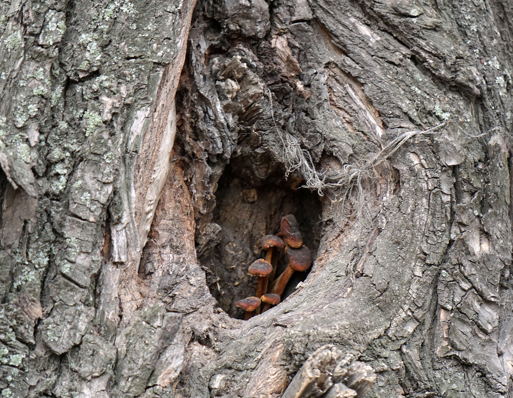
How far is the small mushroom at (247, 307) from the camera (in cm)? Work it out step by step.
Opposite edges: (259, 298), (244, 319)
Physical size ≈ 17.3 cm
Size in the image = √((259 - 244)² + (319 - 298)²) = 26 px
Focal length ≈ 430 px
Distance = focal length × physical size / size in the image = 430 × 17.3 / 26 = 286.1 cm
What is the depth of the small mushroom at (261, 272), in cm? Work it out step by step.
Opposite edges: (266, 260), (255, 296)
Physical size ≈ 25.3 cm
Size in the image = √((266 - 255)² + (296 - 260)²) = 38 px
Distance = focal length × physical size / size in the image = 430 × 25.3 / 38 = 286.3 cm
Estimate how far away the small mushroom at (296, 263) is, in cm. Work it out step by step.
Opposite edges: (296, 248), (281, 295)
Physical size ≈ 34.2 cm
Size in the image = √((296 - 281)² + (295 - 248)²) = 49 px
Distance = focal length × physical size / size in the image = 430 × 34.2 / 49 = 300.1 cm
